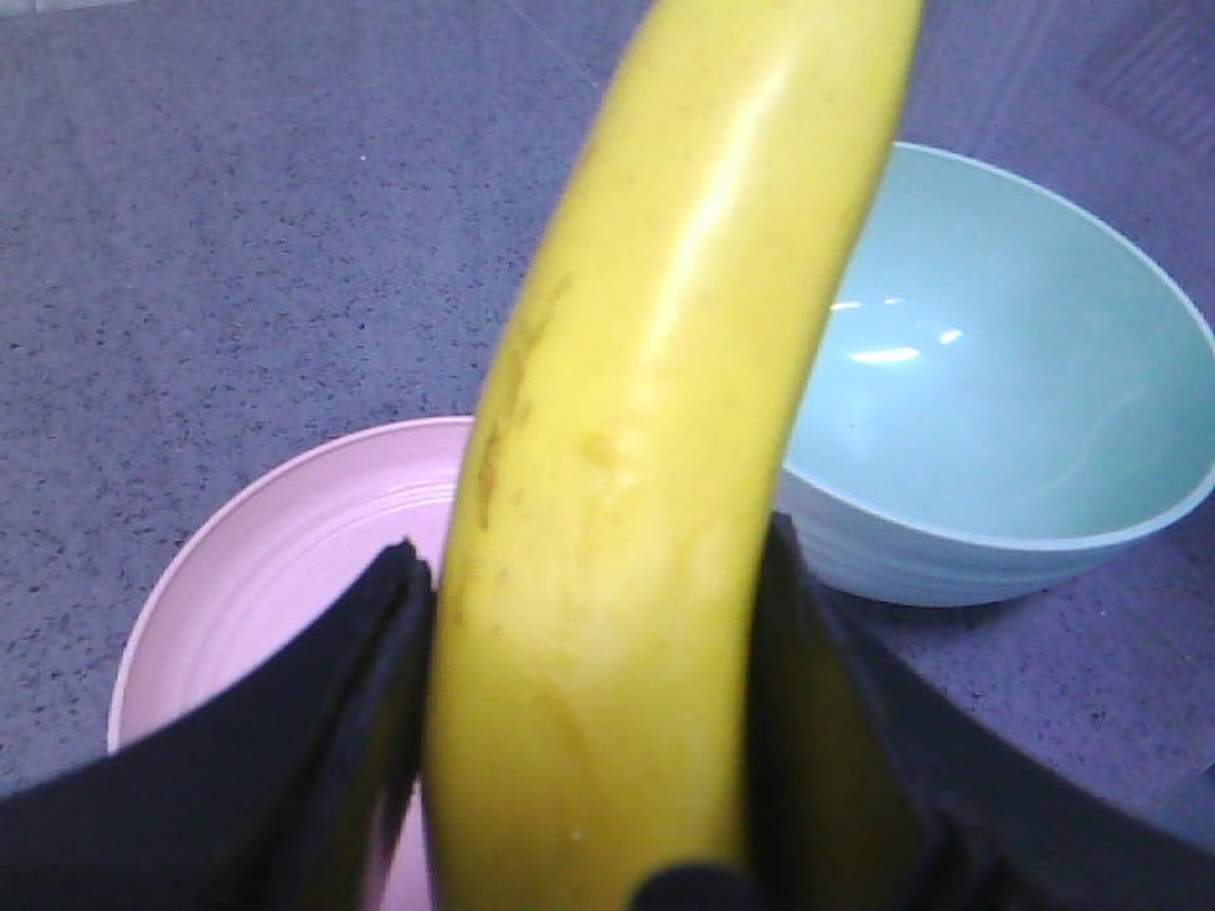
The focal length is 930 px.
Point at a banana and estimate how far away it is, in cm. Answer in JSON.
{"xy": [583, 769], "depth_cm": 9.7}
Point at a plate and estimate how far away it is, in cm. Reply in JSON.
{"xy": [297, 536], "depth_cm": 32.2}
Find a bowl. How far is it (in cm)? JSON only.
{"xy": [1007, 418], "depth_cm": 37.9}
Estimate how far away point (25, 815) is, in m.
0.064
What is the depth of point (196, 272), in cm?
41.9
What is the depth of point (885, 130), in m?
0.119
